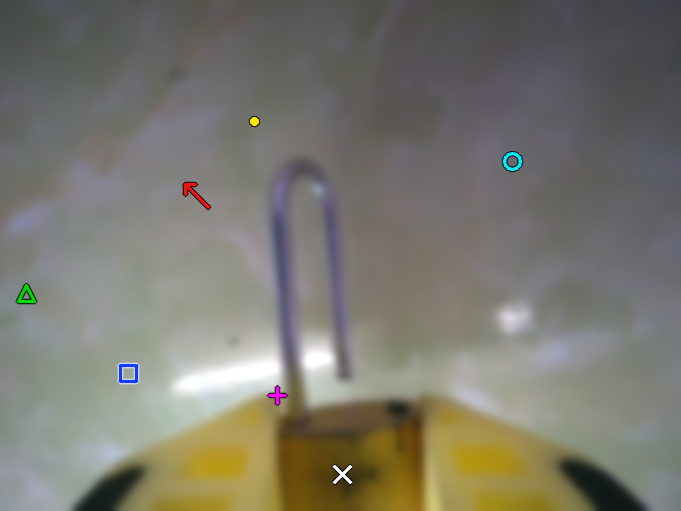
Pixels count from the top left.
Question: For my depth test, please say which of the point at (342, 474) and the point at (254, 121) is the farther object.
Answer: The point at (254, 121) is more distant.

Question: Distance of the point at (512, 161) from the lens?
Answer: Maybe 98 mm.

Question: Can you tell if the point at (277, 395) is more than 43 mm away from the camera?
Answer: yes

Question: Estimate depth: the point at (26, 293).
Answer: Estimated at 123 mm.

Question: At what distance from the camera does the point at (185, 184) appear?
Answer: Looks like 108 mm.

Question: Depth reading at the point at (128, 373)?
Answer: Its depth is about 127 mm.

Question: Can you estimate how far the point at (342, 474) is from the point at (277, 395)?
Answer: 25 mm or so.

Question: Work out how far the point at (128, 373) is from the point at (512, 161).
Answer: Around 125 mm.

